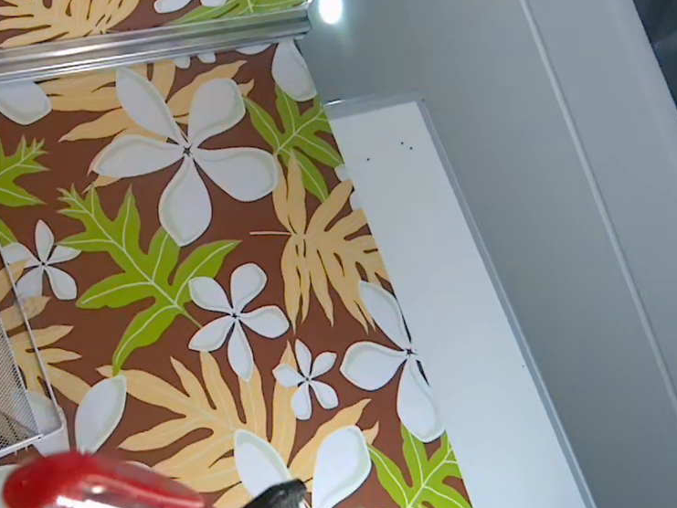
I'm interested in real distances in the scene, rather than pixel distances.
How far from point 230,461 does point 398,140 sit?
1.948 feet

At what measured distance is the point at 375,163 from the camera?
1.063 metres

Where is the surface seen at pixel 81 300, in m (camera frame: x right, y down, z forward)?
(-0.321, 0.053, 0.720)

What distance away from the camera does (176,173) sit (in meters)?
0.840

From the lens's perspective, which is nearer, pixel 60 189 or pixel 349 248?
pixel 60 189

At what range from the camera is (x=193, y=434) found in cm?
74.2

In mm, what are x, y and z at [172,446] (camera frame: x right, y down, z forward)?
(-205, 224, 725)

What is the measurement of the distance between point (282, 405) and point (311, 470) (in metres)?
0.087

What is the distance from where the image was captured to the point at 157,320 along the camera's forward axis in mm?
762

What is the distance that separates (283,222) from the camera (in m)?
0.900

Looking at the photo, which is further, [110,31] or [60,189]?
[110,31]

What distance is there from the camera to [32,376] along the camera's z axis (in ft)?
2.175

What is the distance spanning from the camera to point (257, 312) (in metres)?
0.835

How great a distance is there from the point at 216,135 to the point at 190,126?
3.9cm

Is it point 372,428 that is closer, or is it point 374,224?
point 372,428

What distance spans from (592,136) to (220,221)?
1.300 m

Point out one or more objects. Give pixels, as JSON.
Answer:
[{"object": "cap", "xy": [44, 488]}]

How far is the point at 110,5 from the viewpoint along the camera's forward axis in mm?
765
